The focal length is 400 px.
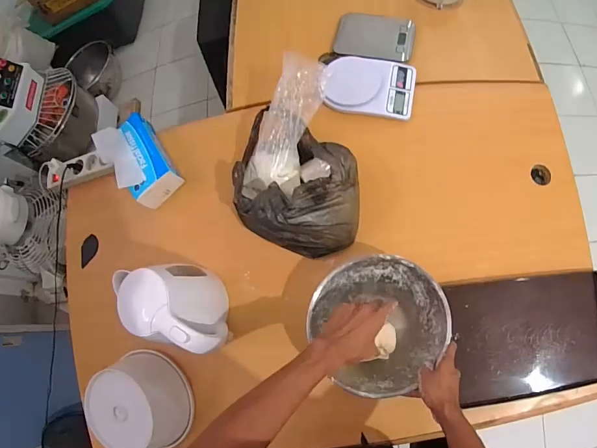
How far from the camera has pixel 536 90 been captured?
75.3 cm

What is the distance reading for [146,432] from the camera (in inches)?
24.16

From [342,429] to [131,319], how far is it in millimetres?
430

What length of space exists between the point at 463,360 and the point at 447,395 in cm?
18.3

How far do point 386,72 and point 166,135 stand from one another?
20.46 inches

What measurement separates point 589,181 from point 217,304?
62.01 inches

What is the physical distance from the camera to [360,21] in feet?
2.823

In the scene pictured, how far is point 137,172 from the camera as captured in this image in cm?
75.9

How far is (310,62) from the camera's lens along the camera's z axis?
741mm

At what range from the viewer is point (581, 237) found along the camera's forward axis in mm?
685

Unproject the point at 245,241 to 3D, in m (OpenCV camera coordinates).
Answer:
(-0.105, 0.033, 0.791)

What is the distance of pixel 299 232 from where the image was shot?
0.705 metres

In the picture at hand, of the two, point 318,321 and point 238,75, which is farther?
point 238,75

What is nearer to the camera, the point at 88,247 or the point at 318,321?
the point at 318,321

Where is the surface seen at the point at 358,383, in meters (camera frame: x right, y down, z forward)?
(0.100, 0.277, 0.653)

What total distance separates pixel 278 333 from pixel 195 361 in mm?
187

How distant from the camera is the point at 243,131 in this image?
0.874 m

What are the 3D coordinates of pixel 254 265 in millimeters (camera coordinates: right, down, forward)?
(-88, 80, 783)

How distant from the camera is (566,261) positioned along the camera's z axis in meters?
0.683

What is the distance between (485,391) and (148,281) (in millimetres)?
631
